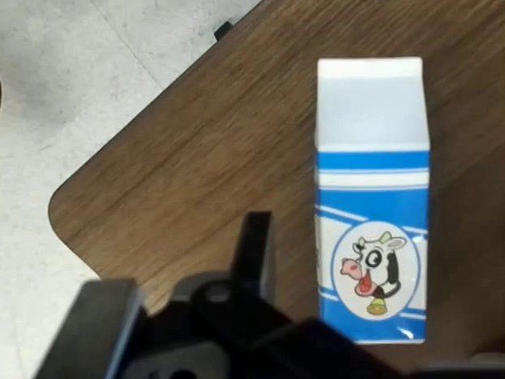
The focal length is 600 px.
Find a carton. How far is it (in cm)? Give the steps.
Location: (372, 221)
Opposite edges: (315, 201), (428, 201)
Apparent size = 428 − 315 = 113 px
Physical size ≈ 3.9 cm
Depth = focal length × physical size / apparent size = 600 × 3.9 / 113 = 20.7 cm
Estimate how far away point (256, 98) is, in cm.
24.7
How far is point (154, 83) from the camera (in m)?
0.961
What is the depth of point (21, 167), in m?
1.022
